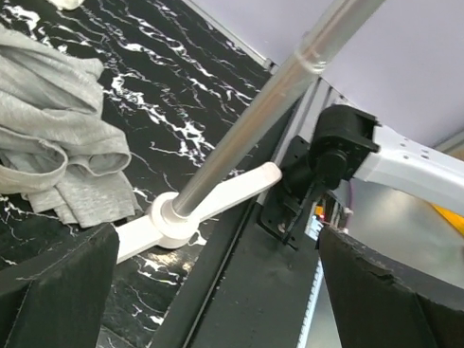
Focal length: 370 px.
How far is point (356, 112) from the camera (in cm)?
46.1
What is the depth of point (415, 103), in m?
0.720
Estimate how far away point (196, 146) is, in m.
0.504
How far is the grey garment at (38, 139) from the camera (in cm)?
34.0
